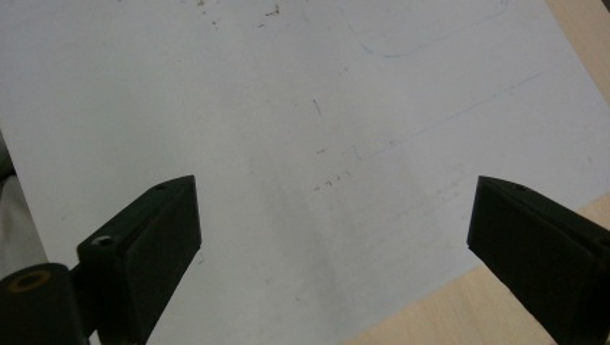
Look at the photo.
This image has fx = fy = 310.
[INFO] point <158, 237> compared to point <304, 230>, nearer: point <158, 237>
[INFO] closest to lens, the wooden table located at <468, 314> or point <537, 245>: point <537, 245>
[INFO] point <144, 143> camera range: 25.1 cm
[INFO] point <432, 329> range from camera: 24.8 cm
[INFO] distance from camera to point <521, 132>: 28.5 cm
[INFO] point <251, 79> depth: 26.9 cm
